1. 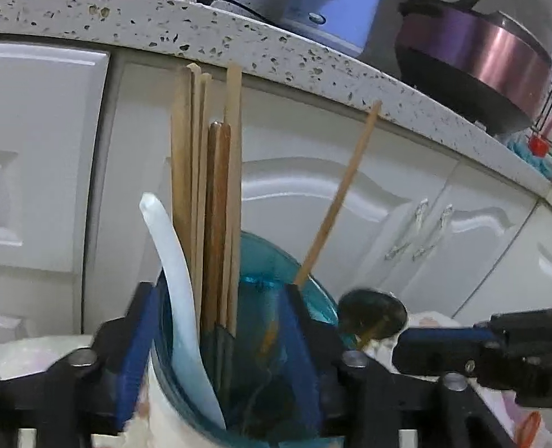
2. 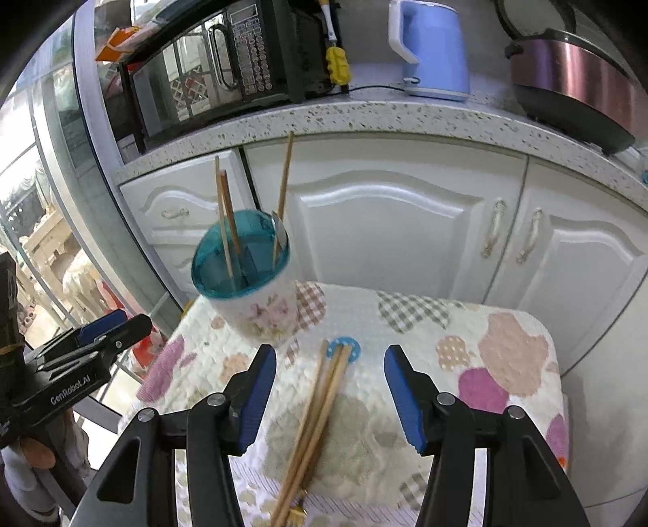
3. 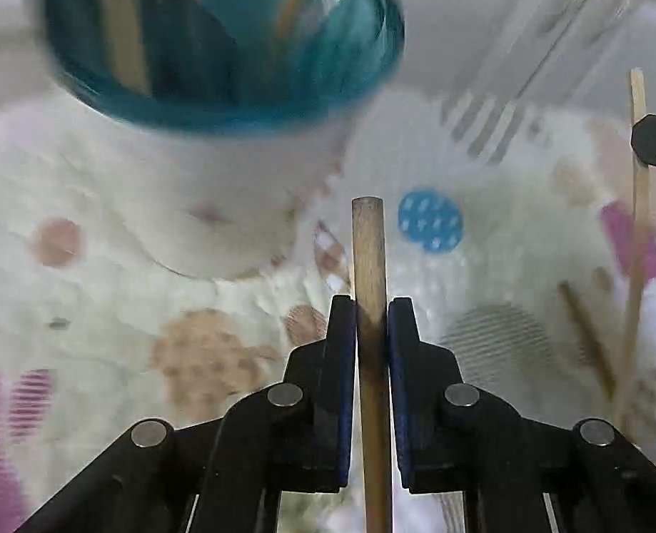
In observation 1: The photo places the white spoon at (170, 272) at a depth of 14.5cm.
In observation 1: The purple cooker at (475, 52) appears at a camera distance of 48.2cm.
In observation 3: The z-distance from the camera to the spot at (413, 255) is 22.9cm.
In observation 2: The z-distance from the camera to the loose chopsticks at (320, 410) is 25.0cm.
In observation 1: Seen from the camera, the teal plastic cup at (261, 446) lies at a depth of 12.5cm.
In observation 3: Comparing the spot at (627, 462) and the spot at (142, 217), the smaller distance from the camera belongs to the spot at (627, 462).
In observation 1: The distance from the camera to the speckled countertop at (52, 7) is 15.2cm.
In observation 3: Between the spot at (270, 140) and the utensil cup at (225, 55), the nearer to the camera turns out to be the spot at (270, 140).
